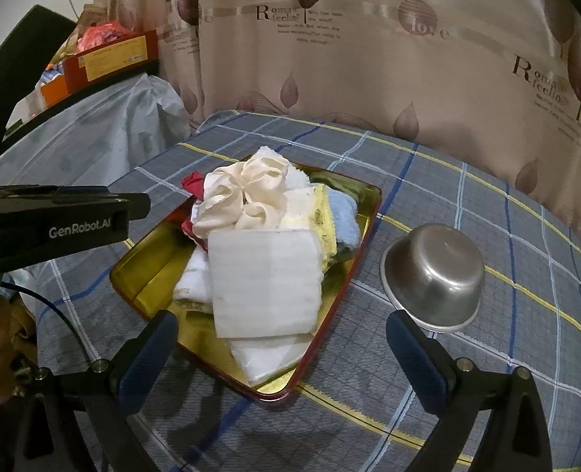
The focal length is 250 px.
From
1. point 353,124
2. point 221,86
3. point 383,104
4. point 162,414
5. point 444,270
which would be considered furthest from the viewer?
point 221,86

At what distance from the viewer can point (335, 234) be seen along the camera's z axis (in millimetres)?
201

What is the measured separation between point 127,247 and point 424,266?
0.325 meters

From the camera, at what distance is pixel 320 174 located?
0.286m

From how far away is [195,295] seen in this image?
180 mm

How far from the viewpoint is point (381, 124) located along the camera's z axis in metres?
0.452

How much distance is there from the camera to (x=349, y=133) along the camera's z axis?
47.3 cm

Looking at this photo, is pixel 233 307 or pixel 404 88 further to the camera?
pixel 404 88

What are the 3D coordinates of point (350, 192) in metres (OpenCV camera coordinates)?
(0.070, -0.051, 0.279)

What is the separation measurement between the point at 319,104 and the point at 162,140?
0.615 m

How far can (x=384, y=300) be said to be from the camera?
21.6cm

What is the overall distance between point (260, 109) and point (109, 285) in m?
0.566

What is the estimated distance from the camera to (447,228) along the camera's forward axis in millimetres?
225

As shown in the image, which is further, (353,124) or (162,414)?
(353,124)

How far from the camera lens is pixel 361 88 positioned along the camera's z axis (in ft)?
1.393

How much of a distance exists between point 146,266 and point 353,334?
0.663ft

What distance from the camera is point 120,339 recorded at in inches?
6.95

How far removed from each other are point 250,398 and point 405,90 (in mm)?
520

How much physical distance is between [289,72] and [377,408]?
62.3 cm

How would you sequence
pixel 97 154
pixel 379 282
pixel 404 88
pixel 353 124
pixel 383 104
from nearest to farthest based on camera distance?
pixel 379 282 → pixel 404 88 → pixel 383 104 → pixel 353 124 → pixel 97 154

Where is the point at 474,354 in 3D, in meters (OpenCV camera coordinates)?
(0.174, 0.110, 0.165)

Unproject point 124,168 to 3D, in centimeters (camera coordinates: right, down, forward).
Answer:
(-54.3, -22.8, 66.4)

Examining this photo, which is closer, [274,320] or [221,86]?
[274,320]
